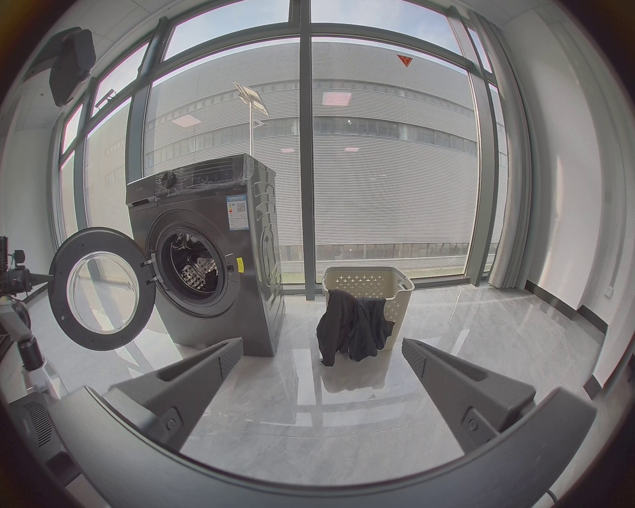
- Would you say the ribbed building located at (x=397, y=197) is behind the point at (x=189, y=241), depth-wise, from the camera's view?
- yes
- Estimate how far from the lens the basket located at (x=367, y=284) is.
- 34.9 inches
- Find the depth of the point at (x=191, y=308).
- 24.8 inches
